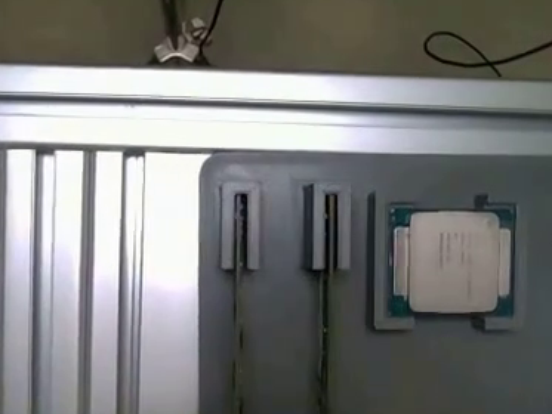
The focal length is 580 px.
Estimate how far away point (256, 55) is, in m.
1.113
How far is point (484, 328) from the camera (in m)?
0.243
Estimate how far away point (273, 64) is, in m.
1.114
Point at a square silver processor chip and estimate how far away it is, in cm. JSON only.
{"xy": [453, 258], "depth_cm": 23.8}
